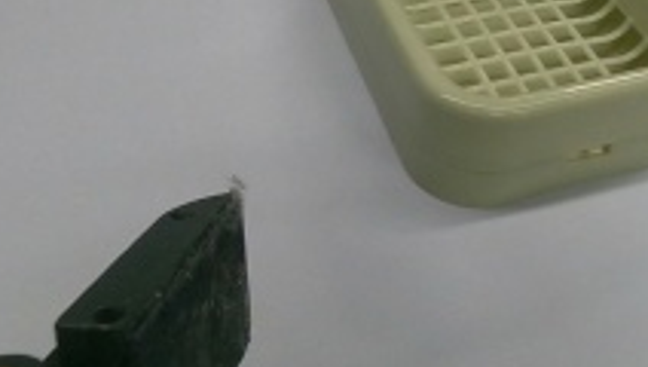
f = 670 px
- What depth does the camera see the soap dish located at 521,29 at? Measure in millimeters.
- Estimated at 194 millimeters.
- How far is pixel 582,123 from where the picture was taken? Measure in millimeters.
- I'd say 159 millimeters.
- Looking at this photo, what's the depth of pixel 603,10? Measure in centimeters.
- 19.5 centimeters.
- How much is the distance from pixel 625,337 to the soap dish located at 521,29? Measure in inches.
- roughly 3.7 inches
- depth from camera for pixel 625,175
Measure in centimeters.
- The depth is 17.8 centimeters.
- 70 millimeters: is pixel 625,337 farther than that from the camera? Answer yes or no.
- Yes.
